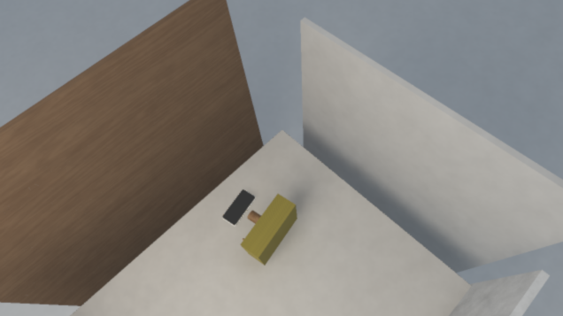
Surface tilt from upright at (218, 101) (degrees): 0°
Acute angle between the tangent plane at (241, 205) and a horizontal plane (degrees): 0°
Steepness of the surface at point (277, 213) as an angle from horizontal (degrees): 0°
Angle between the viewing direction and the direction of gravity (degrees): 28°
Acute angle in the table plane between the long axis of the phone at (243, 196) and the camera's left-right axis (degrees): 56°
